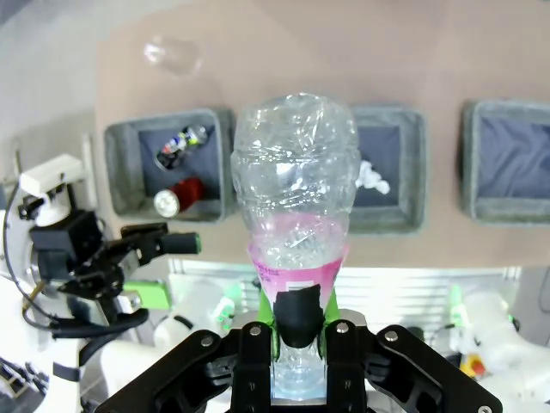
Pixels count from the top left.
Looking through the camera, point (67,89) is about 1677 millimeters away.
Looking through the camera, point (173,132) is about 655 millimeters away.
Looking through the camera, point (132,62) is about 635 millimeters away.
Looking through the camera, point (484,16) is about 429 millimeters away.
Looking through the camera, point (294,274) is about 100 millimeters away.
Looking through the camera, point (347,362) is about 88 millimeters away.
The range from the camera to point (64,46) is 1590 millimeters.
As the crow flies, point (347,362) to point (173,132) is 656 millimeters.
